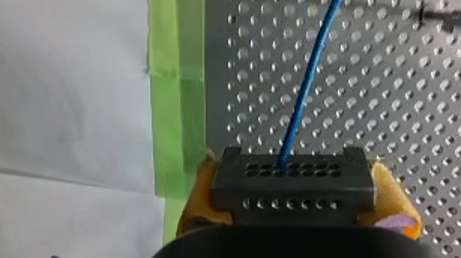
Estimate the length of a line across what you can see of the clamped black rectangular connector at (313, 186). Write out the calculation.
Real size ≈ 4.4 cm
Opposite edges: (212, 186), (373, 186)
Size in pixels = 373 - 212 = 161 px
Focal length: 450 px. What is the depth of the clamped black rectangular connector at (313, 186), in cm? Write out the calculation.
Depth = focal length × real size / size in pixels = 450 × 4.4 / 161 = 12.3 cm
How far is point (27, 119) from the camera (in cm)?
43.6
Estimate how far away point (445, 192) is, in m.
0.422
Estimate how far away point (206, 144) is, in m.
0.425
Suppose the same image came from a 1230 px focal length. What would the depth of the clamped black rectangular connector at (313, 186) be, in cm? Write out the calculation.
Depth = focal length × real size / size in pixels = 1230 × 4.4 / 161 = 33.6 cm
